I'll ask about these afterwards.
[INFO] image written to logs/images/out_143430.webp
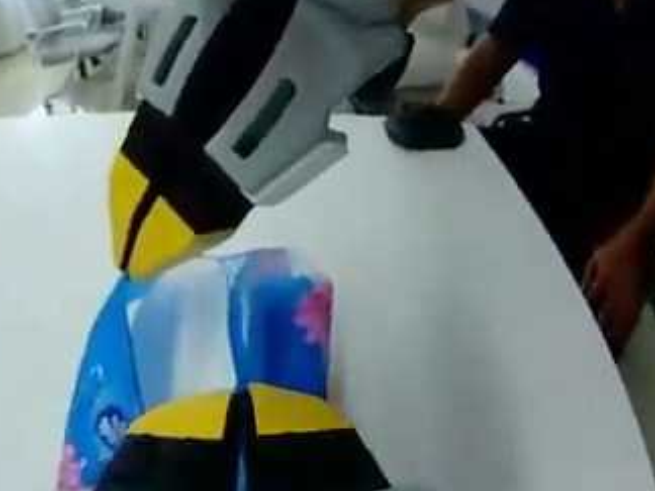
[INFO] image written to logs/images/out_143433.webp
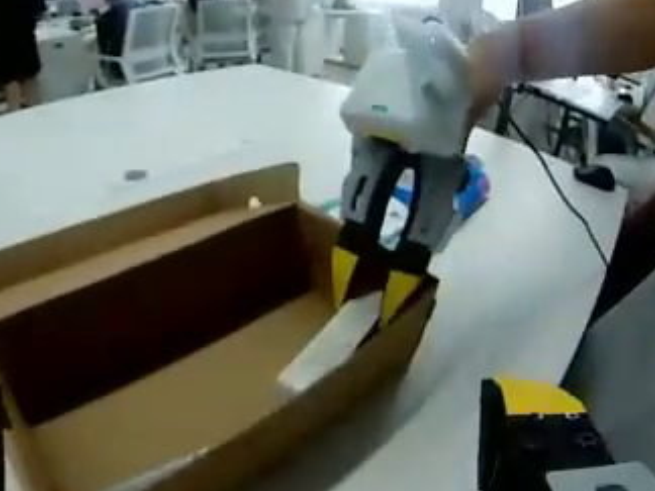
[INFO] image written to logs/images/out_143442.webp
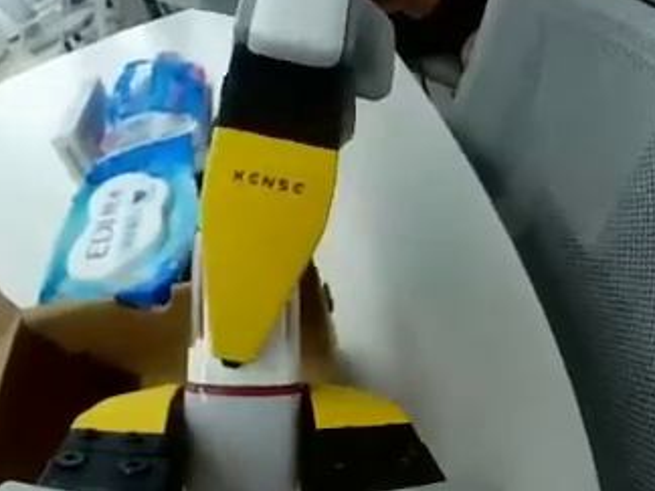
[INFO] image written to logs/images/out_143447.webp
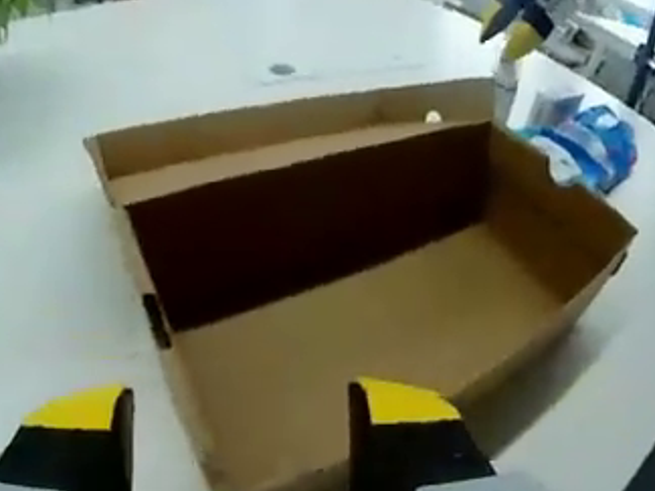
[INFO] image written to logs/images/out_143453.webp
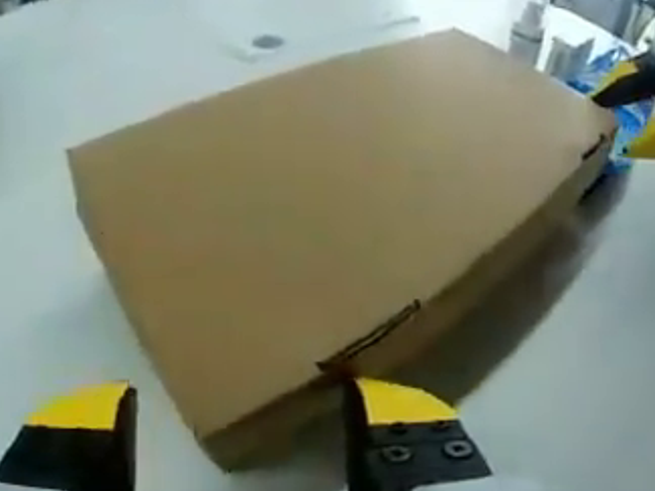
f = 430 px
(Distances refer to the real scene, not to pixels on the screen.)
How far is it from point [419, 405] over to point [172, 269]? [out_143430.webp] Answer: Close to 5.9 in.
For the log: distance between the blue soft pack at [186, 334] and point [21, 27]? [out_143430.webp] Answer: Close to 180.7 in.
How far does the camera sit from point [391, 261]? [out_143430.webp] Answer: I'd estimate 12.1 in.
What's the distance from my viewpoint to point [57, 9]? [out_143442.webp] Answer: The camera is 80.1 in from point [57, 9].
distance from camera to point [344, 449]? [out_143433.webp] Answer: I'd estimate 11.1 in.
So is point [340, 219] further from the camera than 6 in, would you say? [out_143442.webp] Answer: Yes.
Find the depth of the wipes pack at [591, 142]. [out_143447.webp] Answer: It's 17.4 in away.
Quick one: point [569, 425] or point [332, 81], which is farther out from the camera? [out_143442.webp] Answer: Point [569, 425], I'd say.
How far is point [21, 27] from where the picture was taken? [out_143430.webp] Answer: Maybe 117.6 in.
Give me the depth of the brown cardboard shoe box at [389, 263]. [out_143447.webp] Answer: Somewhere near 12.4 in.
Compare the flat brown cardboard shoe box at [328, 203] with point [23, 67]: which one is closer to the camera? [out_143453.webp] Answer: The nearer one is the flat brown cardboard shoe box at [328, 203].
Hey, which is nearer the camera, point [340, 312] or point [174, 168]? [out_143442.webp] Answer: Should be point [340, 312].
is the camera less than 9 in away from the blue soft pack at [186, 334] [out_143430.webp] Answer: Yes.
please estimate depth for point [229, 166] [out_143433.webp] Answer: Close to 25.1 in.
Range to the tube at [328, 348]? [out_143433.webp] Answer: 11.5 in or so.
